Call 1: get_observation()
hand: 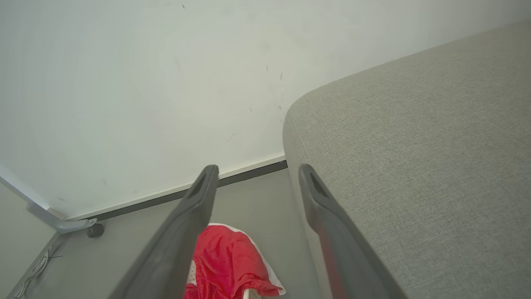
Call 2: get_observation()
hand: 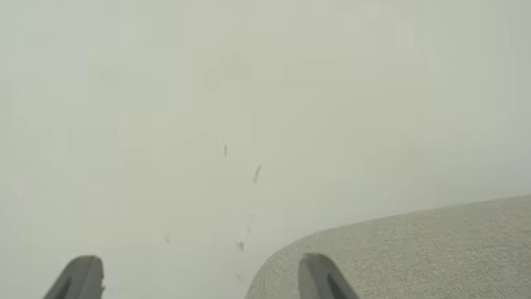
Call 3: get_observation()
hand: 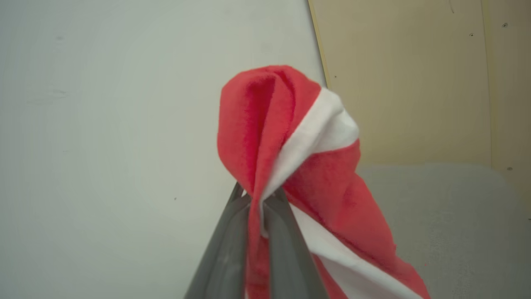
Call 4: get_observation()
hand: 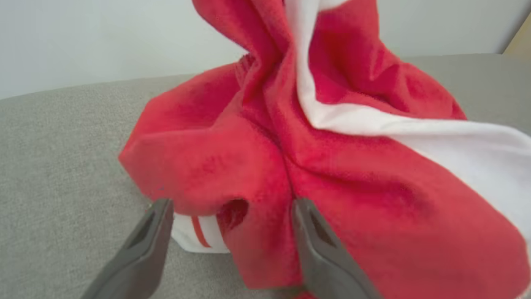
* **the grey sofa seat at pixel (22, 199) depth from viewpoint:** 17 cm
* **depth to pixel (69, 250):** 14 cm
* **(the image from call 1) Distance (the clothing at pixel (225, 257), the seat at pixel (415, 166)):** 41 cm
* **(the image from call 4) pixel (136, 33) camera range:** 44 cm
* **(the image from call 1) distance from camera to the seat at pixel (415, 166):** 22 cm
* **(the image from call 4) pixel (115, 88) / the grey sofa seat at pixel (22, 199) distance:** 13 cm
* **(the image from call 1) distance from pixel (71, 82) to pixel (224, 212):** 64 cm
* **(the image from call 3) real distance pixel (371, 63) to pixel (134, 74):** 66 cm
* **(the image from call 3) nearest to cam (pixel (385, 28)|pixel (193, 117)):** pixel (193, 117)
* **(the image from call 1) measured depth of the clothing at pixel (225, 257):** 46 cm
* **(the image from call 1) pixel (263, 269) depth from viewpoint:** 43 cm
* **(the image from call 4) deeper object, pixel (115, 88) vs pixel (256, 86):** pixel (115, 88)
